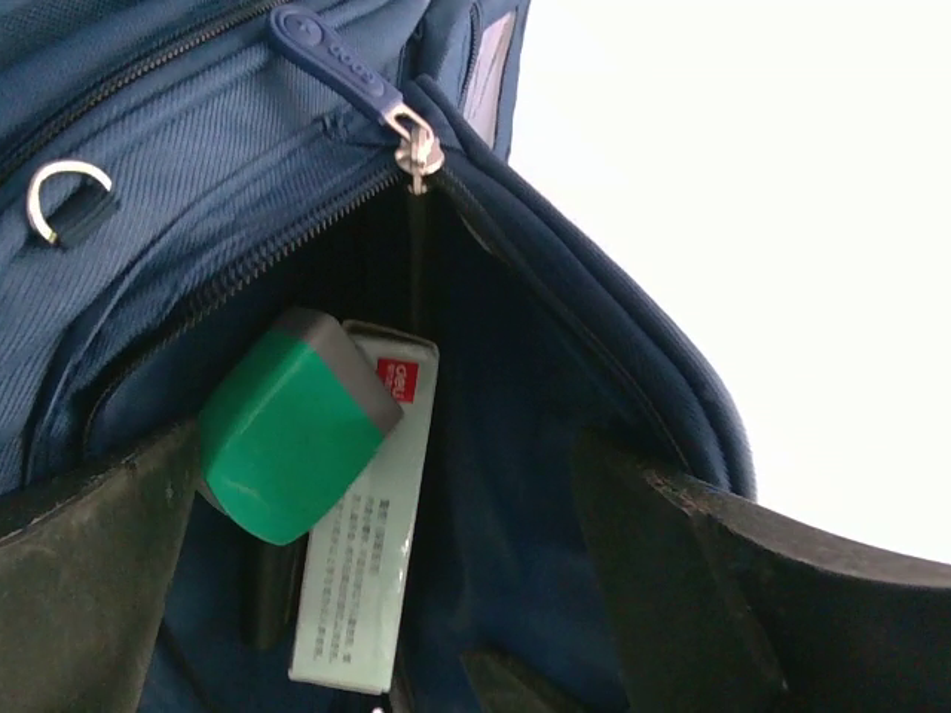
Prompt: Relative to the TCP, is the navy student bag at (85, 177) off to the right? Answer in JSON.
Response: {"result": false}

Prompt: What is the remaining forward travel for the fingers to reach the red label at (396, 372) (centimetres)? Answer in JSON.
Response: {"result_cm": 2.9}

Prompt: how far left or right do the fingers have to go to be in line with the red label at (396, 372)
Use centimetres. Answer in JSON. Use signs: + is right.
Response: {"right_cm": 0.4}

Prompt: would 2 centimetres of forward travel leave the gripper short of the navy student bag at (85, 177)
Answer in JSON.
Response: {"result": false}

